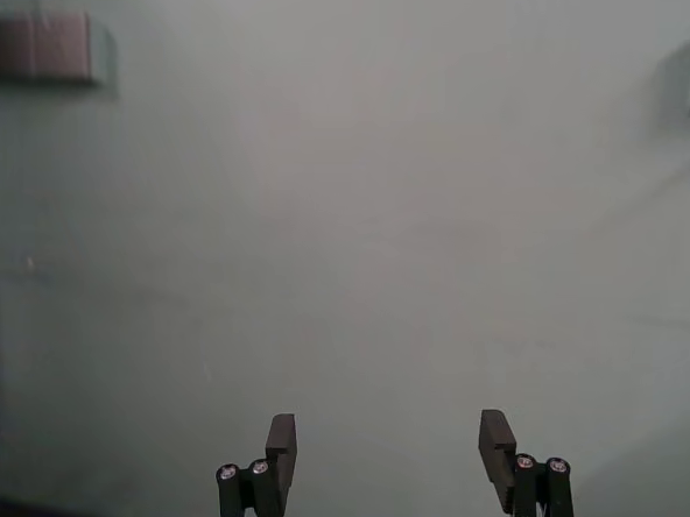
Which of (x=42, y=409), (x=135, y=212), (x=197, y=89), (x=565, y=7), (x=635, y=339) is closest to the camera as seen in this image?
(x=565, y=7)

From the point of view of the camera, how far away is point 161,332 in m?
0.749

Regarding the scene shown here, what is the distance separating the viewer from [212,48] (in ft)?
2.165

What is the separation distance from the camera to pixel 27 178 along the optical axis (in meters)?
0.757

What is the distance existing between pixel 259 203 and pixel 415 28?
32.3 centimetres

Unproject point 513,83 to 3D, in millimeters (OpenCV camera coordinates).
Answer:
(218, -227, 585)

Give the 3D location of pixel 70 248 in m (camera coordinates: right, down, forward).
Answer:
(-0.451, -0.016, 0.759)

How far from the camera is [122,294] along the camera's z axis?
752 millimetres

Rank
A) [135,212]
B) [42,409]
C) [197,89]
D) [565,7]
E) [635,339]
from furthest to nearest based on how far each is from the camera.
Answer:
[42,409], [135,212], [197,89], [635,339], [565,7]

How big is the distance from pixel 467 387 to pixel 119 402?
57.8 centimetres

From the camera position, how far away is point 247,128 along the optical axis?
2.193 feet

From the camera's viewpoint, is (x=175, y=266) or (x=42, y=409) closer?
(x=175, y=266)

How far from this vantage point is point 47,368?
0.803m

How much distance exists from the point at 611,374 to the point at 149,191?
0.723 meters

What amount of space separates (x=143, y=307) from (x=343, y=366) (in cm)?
33.8

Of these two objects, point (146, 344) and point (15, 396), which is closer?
point (146, 344)

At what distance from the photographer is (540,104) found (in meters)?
0.582

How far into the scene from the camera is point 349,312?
0.681m

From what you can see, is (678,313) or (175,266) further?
(175,266)

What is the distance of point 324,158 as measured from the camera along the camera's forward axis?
653mm

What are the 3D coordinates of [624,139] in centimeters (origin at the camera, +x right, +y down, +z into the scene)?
(35.2, -15.1, 56.7)

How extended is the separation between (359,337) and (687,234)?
1.488ft

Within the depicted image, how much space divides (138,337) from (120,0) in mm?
516
